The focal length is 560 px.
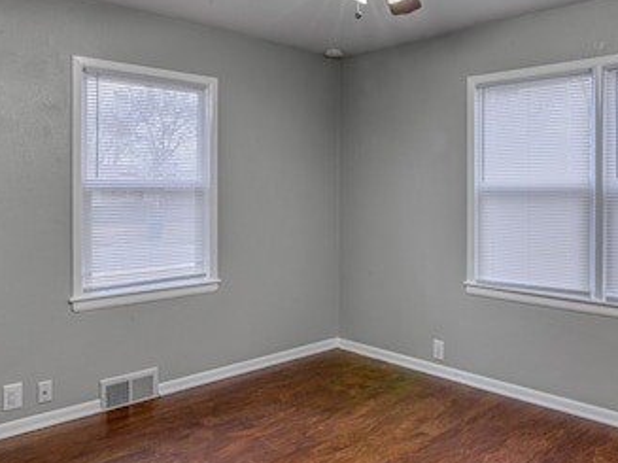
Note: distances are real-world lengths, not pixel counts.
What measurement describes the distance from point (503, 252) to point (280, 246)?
1775 mm

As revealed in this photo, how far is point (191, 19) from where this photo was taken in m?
3.92

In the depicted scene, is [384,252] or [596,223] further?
[384,252]

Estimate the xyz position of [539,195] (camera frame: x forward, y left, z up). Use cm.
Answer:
(351, -152, 24)

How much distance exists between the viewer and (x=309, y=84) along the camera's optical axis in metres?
4.68

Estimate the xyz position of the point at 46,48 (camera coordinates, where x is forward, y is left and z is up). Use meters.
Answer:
(3.43, 1.51, 1.08)

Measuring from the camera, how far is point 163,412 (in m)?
3.75

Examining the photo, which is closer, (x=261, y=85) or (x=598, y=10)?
(x=598, y=10)

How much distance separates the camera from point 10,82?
11.0ft

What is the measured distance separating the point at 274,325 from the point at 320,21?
92.8 inches

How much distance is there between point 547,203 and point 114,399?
300 cm

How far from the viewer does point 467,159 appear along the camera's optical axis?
3896 millimetres

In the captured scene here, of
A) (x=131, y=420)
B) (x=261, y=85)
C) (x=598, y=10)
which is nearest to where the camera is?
(x=598, y=10)

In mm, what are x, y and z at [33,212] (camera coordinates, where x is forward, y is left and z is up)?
(3468, 1553, 126)

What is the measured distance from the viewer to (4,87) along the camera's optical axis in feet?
10.9

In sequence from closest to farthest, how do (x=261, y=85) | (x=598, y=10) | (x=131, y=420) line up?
1. (x=598, y=10)
2. (x=131, y=420)
3. (x=261, y=85)

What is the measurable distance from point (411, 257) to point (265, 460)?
1917 millimetres

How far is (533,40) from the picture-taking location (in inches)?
135

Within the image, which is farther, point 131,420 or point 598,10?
point 131,420

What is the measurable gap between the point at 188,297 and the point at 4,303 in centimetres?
110

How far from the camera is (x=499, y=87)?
367 centimetres

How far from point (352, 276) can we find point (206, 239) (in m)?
1.33

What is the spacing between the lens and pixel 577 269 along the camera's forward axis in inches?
132
